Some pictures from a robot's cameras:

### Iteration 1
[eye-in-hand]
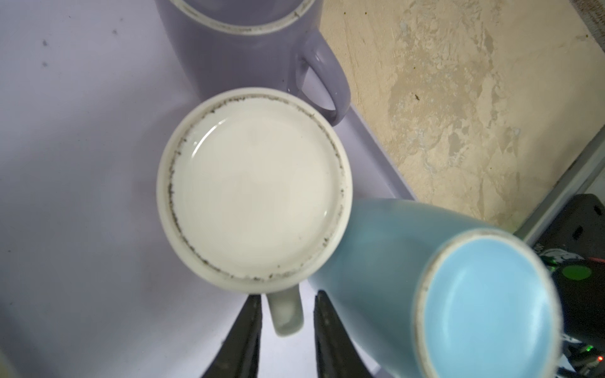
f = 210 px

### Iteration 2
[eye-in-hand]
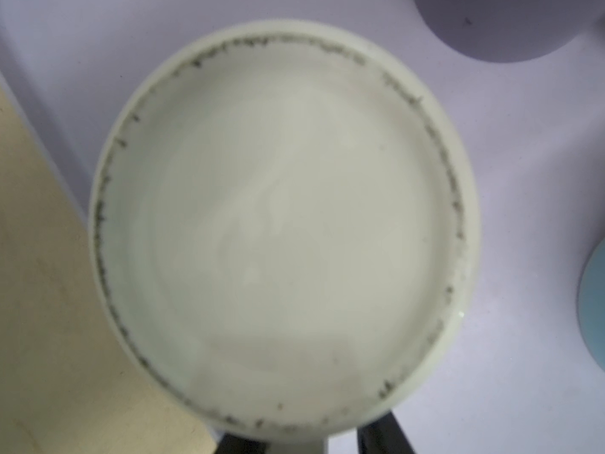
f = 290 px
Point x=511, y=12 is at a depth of 9.6 centimeters.
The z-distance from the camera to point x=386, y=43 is 12.6 centimeters.
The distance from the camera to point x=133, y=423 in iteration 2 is 15.1 centimeters.
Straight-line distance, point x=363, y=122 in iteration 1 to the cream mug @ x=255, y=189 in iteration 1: 12.4 centimeters.
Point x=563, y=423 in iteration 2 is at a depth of 12.4 centimeters.
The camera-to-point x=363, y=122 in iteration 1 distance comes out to 17.1 centimeters.
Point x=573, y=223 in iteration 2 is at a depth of 12.0 centimeters.
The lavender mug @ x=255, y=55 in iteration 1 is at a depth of 9.3 centimeters.
